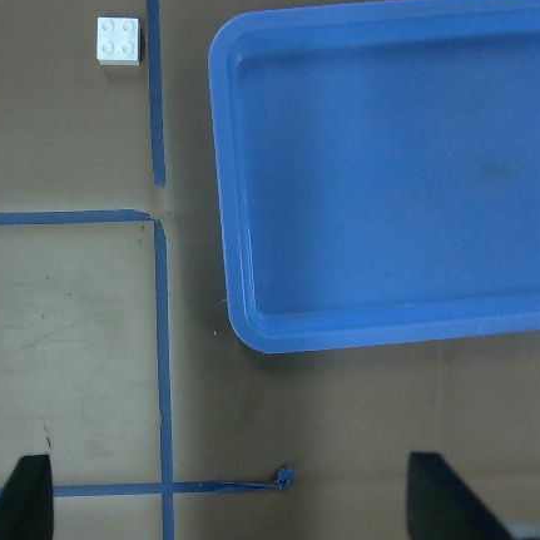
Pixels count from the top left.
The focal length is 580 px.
* **L/R offset from the jaws to the white block at x=118, y=33:** Left by 6.9 cm
* **wrist frame vert delta from the tool axis to the white block at x=118, y=33:** Up by 19.3 cm
* **gripper advance to level with the white block at x=118, y=33:** 31.6 cm
